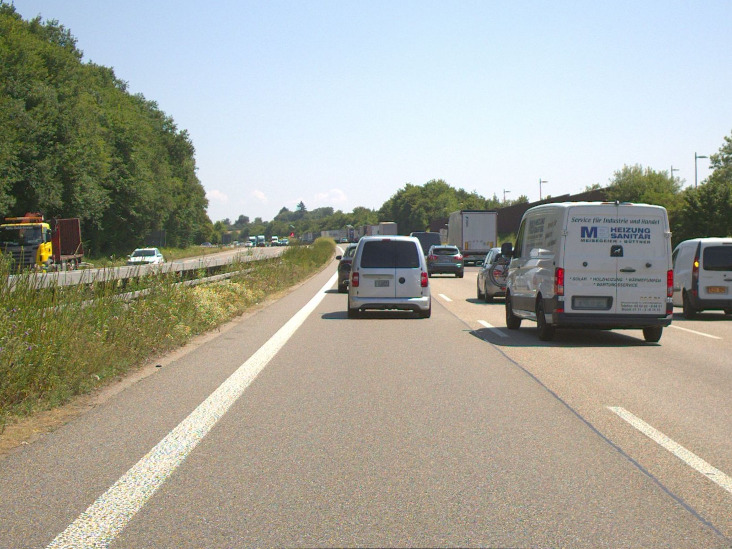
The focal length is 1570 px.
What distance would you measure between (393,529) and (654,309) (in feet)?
52.0

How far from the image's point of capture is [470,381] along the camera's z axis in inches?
709

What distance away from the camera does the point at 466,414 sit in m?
14.5

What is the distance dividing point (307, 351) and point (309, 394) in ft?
21.8

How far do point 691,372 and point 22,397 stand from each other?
8.76m

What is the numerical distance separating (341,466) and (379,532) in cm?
246

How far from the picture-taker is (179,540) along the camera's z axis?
8.31 m

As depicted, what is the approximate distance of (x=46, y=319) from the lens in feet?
53.7

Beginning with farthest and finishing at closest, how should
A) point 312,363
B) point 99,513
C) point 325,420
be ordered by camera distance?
point 312,363, point 325,420, point 99,513

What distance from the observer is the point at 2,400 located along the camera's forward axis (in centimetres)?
1287

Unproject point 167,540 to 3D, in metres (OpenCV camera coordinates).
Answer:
(-1.05, 1.40, 8.30)

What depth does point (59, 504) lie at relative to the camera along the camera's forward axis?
369 inches

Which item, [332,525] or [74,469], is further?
[74,469]

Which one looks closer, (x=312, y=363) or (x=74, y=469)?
(x=74, y=469)

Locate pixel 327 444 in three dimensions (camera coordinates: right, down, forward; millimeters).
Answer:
(-302, 1326, 12348)

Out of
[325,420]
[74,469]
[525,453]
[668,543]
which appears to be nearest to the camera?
[668,543]

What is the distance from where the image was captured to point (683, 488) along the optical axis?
33.9 ft

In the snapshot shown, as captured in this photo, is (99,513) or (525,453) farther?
(525,453)

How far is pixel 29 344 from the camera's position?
521 inches

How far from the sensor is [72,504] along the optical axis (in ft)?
30.9

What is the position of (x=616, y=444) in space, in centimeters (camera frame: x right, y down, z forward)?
(202, 136, 1260)

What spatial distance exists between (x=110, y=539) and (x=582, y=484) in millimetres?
3444

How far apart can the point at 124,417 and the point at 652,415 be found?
4.89m
